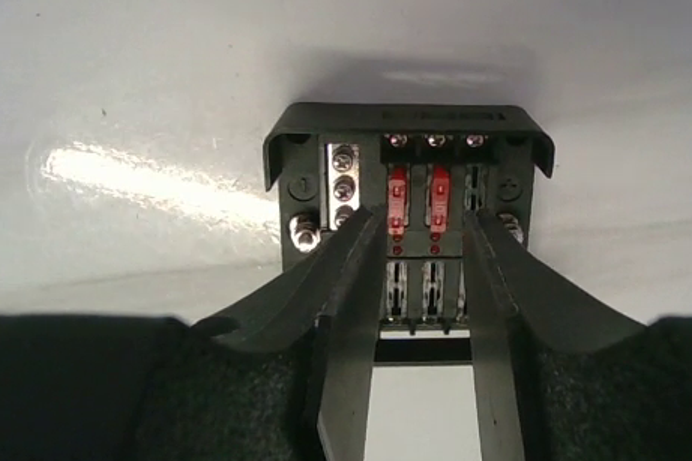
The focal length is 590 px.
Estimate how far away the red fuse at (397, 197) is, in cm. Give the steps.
Real size ≈ 2.3 cm
Edge pixels: (397, 167), (397, 236)
Size in the image = 236 - 167 = 69 px
Distance from the camera = focal length × real size / size in the image = 590 × 2.3 / 69 = 19.7 cm
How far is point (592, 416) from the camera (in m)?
0.05
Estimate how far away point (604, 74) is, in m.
0.21
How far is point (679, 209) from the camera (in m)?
0.23
